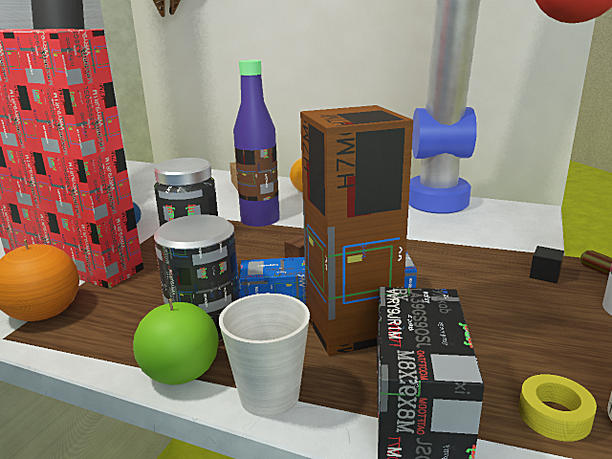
Q1. How distant is the bottle at pixel (255, 151) from the box at pixel (426, 376) (cm)?
A1. Roughly 46.1 cm.

Q2. Of the box at pixel (426, 376) and the bottle at pixel (255, 151), which is a longer way from the camera?
A2. The bottle is further away.

Q3. Between the point at (331, 229) and the point at (353, 269), how far is it (cm)?
A3. About 4.6 cm apart.

Q4. Quick one: the point at (147, 238) nearer the lens than the point at (403, 220)?
A4. No.

Q5. Less than 30 cm from the camera: is that where the point at (331, 229) is?
A5. No.

Q6. In this image, which is closer: the point at (462, 21) or the point at (534, 396)?
A6. Closer: the point at (534, 396)

Q7. Give the 3D distance separating the point at (147, 238) and the point at (403, 220). Measure in cm.
A7. My estimate is 42.6 cm.

Q8. Distance of the point at (353, 269) from the lens (cm)?
A8. Close to 45.5 cm.

